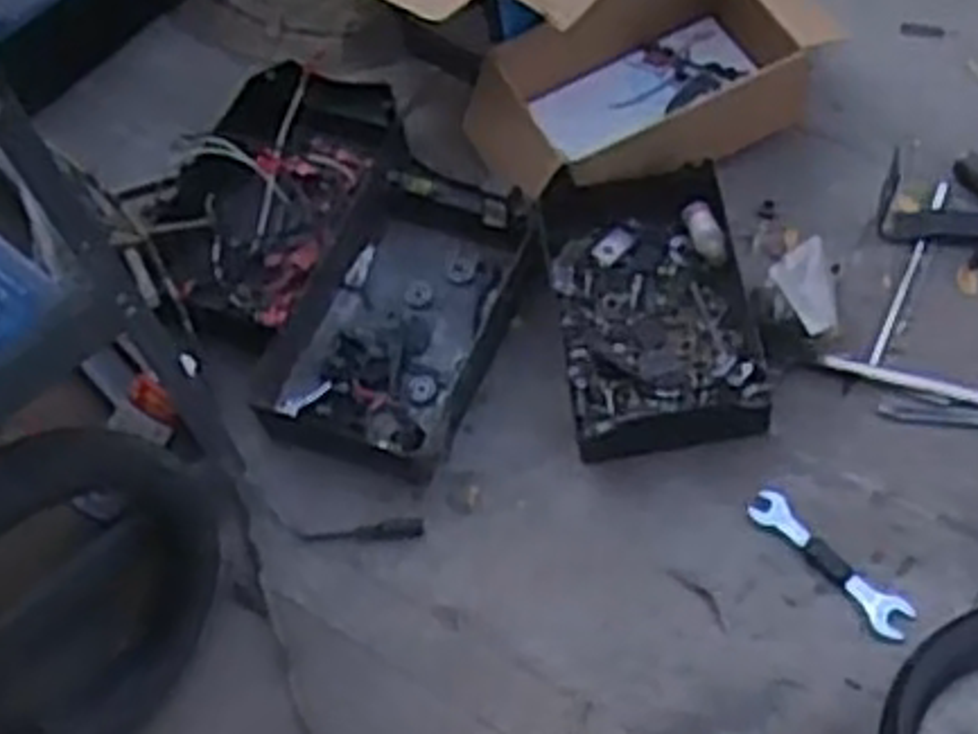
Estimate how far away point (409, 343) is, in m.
1.610
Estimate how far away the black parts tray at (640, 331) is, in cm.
161.3
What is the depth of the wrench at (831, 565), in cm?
145.8
